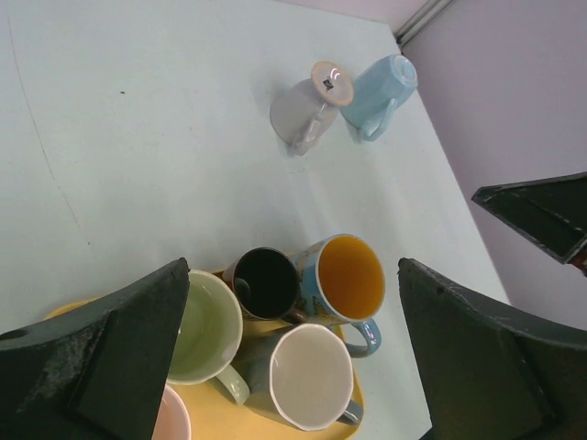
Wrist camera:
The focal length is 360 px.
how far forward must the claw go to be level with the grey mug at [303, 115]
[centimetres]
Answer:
32.5
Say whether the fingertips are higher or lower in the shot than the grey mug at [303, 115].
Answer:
lower
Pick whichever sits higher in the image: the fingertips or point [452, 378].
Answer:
the fingertips
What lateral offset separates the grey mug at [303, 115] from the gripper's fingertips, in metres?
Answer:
right: 0.012
